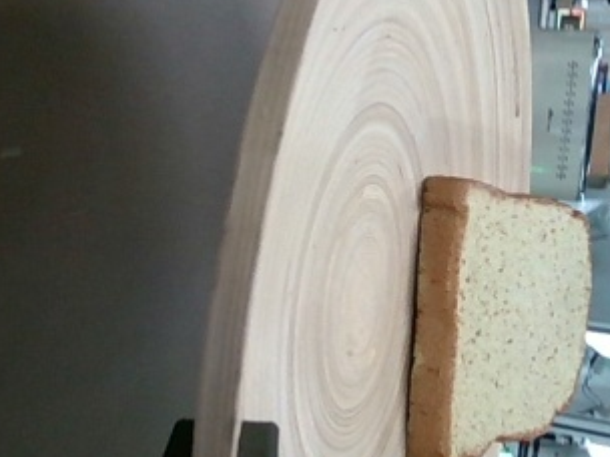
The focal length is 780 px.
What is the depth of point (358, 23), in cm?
21.2
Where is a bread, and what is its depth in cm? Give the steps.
Pixel: (502, 259)
Edges: (494, 441), (508, 195)
Size in pixels = √((508 - 494)² + (441 - 195)²) = 246 px
Physical size ≈ 10.1 cm
Depth = focal length · physical size / size in pixels = 780 · 10.1 / 246 = 32.0 cm
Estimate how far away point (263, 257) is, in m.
0.131
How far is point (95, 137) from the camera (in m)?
0.251
